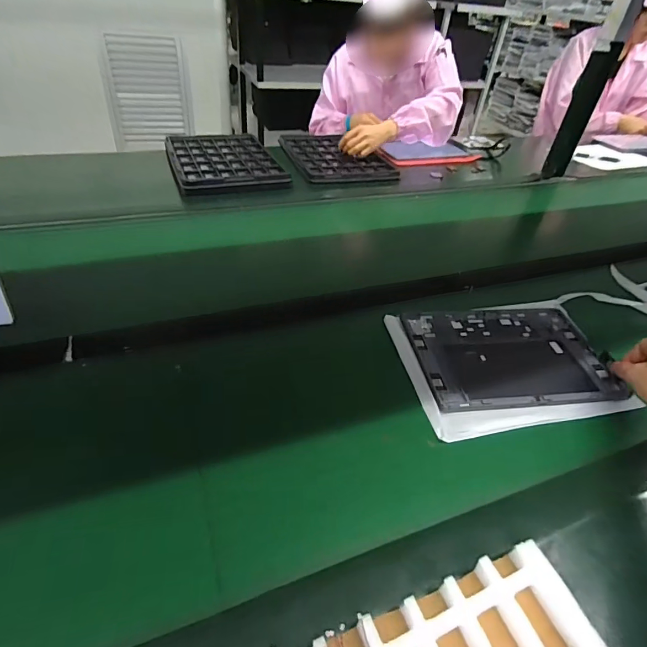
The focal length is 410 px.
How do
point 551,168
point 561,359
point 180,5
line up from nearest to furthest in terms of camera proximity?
point 561,359 < point 551,168 < point 180,5

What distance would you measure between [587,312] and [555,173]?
565 millimetres

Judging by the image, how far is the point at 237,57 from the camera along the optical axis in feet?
8.104

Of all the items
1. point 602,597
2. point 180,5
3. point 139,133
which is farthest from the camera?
point 139,133

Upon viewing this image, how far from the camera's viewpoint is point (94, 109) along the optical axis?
2013 millimetres

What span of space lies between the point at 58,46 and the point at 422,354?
2.255 metres

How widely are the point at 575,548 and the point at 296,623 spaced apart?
0.804 feet

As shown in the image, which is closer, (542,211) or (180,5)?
(542,211)

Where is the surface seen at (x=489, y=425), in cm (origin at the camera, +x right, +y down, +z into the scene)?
(18.0, 11.0, 44.1)

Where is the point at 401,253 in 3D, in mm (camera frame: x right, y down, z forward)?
(226, -203, 1173)

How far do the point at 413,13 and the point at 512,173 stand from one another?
3.075ft

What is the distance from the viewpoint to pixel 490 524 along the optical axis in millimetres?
369

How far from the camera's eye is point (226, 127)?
2298mm

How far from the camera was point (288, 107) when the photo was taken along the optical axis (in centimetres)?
230.3

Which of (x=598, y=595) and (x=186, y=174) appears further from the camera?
(x=186, y=174)

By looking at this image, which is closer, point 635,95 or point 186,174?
point 186,174

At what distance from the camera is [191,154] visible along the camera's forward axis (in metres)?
0.923

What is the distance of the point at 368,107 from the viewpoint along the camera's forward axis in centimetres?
123.7

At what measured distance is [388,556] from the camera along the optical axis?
13.40 inches

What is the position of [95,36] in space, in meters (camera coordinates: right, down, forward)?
(-1.047, -1.322, 1.869)

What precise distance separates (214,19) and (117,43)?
469 millimetres

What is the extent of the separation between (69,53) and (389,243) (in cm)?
182.4

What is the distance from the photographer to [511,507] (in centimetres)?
38.1
